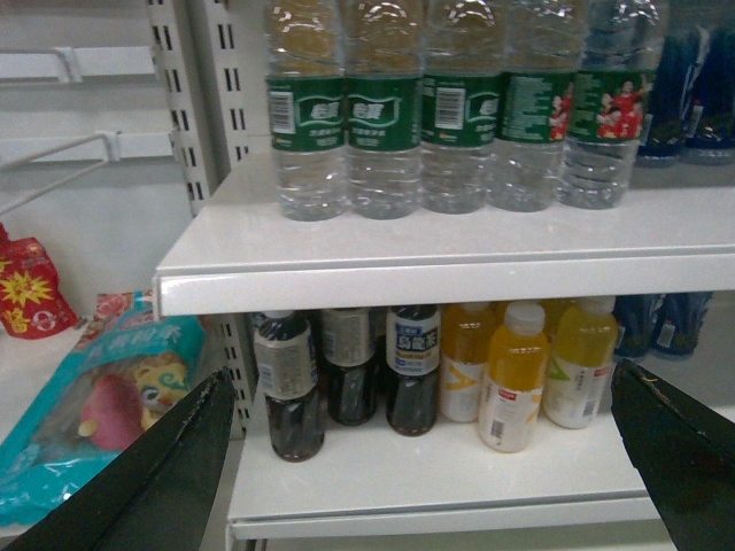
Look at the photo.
How do the surface at (388,186) and the surface at (385,318) compare, which is closer to the camera? Reply in plain English.
Answer: The surface at (388,186) is closest.
the depth at the surface at (191,340)? A rough figure will do. Reply in plain English.
Answer: 616mm or so.
Quick sanity check: the surface at (433,55) more than 200mm out from the camera?
Answer: yes
From the camera, how far is the surface at (525,489)? A rough figure will do. Reply in plain English.
Answer: Estimated at 513mm.
what depth is the surface at (432,110) at
A rough figure will do. Reply in plain English.
Answer: It's roughly 384mm from the lens.
camera to the surface at (616,326) distance pls
A rough figure will do. Reply in plain English.
Answer: About 529mm.
